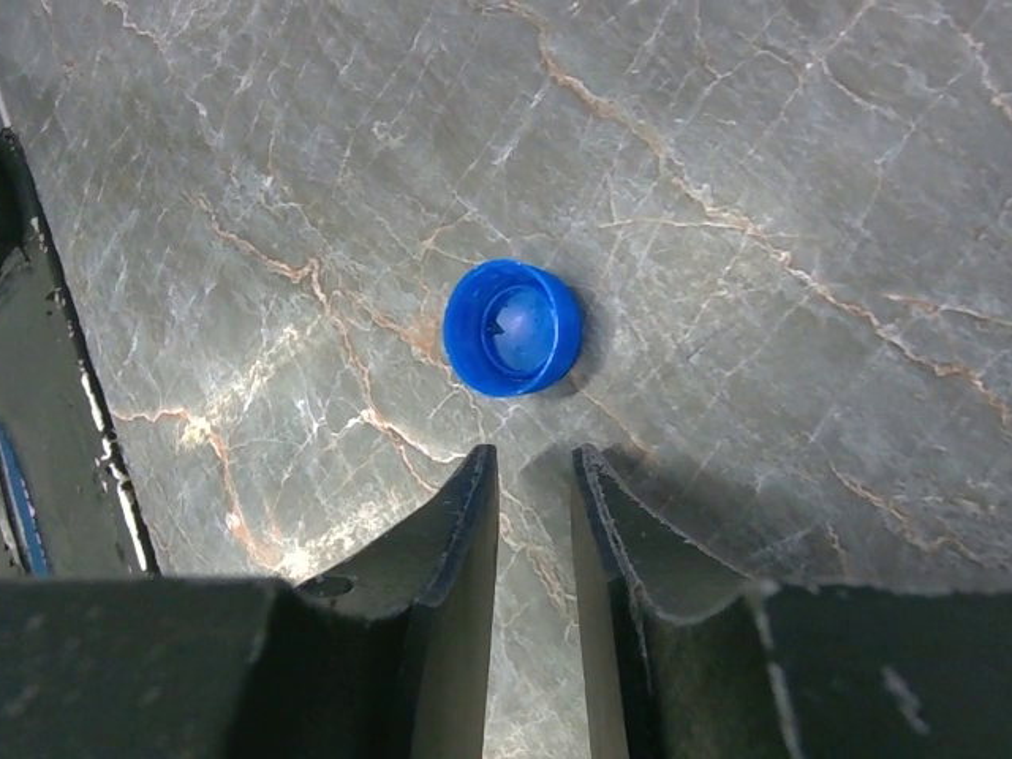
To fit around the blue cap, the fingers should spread 0.032 metres.
